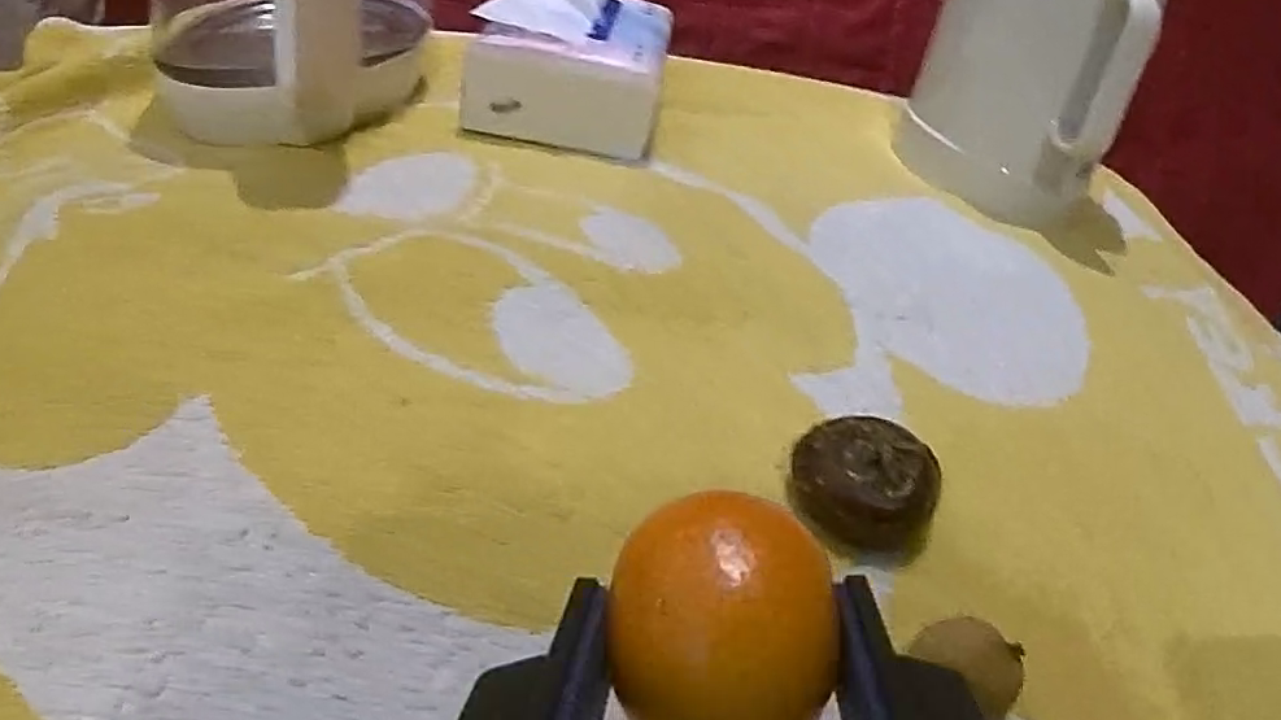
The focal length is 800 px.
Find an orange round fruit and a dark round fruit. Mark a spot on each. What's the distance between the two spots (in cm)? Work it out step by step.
Orange round fruit: pixel (717, 596), depth ≈ 10.4 cm
Dark round fruit: pixel (861, 479), depth ≈ 21.0 cm
Offset in the image plane ≈ 3.8 cm
Depth offset = 21.0 − 10.4 = 10.6 cm
Distance = √(offset in the image plane² + depth offset²) = √(3.8² + 10.6²) = 11.3 cm
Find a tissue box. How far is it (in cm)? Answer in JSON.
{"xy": [530, 87], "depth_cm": 34.4}
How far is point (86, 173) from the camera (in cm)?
25.7
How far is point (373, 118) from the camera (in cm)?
34.5
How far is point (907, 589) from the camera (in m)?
0.21
